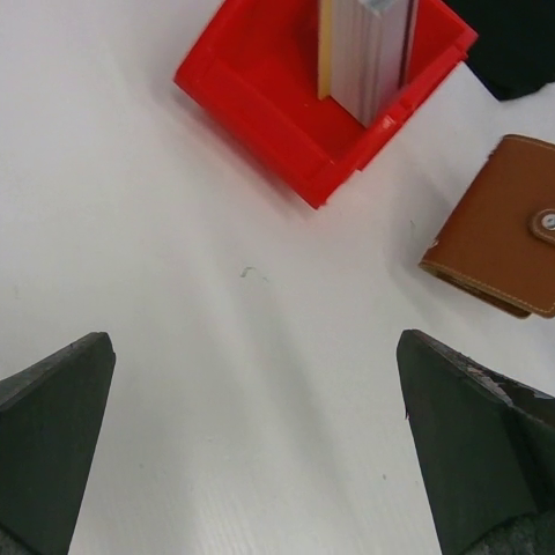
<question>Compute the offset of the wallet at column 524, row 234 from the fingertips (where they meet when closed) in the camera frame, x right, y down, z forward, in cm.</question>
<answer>(15.4, -4.5, 13.8)</answer>
